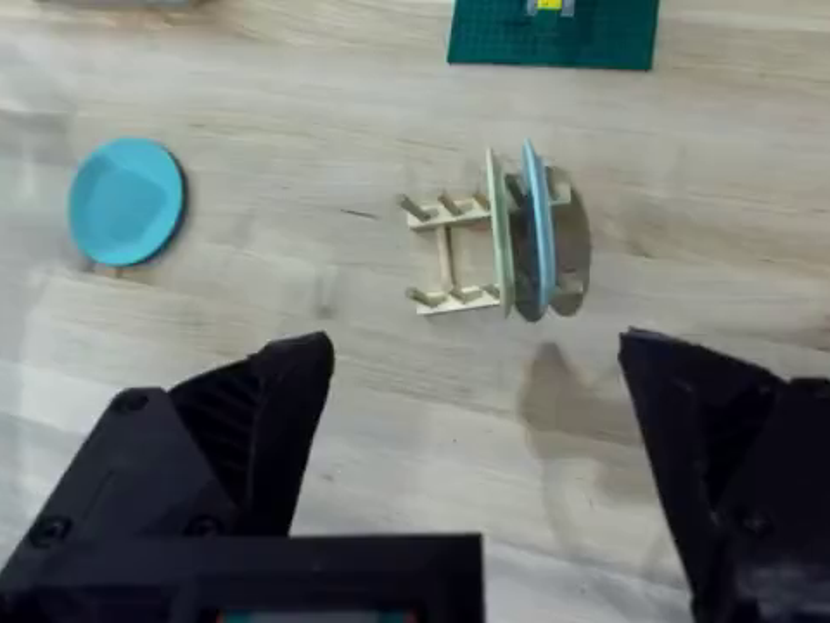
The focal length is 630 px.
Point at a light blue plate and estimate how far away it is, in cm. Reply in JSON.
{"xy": [128, 182], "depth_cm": 55.9}
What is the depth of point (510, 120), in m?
0.495
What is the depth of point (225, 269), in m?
0.535
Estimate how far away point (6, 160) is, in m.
0.596
